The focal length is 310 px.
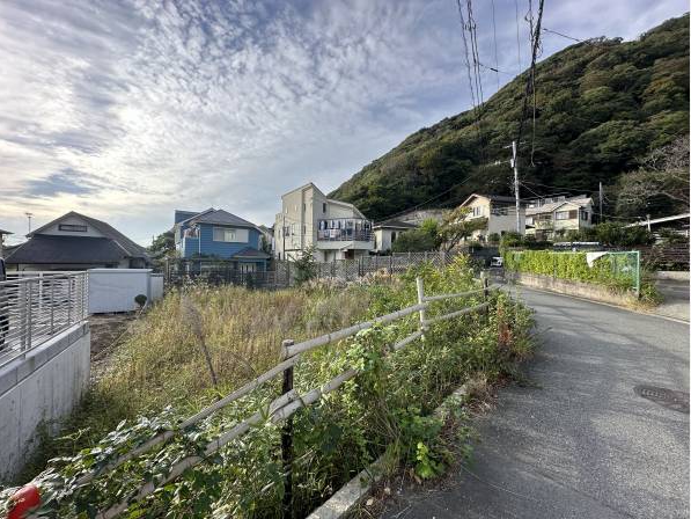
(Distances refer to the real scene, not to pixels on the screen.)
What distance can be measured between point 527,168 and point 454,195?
385 inches

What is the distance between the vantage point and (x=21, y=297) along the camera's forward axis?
2861 mm

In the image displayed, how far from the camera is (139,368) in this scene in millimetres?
4398

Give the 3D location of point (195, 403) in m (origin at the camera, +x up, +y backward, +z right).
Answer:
(-1.45, -3.08, -1.51)

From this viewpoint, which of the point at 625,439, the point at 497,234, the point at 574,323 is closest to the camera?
the point at 625,439

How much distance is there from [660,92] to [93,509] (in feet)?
166

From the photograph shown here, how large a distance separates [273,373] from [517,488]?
184cm

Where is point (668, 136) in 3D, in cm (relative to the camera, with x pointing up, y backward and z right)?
(1174, -2924, 3077)

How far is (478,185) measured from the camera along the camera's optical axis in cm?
4471

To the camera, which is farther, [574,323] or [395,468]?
[574,323]

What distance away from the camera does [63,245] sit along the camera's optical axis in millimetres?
18383

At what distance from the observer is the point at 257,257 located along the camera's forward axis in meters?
24.0

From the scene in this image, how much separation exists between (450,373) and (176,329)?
16.2ft

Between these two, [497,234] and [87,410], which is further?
[497,234]

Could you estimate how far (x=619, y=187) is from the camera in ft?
111

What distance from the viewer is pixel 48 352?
3.13 meters

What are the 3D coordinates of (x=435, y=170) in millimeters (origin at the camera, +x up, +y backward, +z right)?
(13441, -46549, 13724)

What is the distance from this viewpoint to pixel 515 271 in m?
16.0

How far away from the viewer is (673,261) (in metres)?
13.3

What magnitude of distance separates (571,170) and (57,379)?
2010 inches

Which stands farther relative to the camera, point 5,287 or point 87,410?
point 87,410

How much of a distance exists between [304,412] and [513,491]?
150 centimetres

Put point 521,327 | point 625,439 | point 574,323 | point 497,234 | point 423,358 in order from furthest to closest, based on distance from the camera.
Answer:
point 497,234 → point 574,323 → point 521,327 → point 423,358 → point 625,439
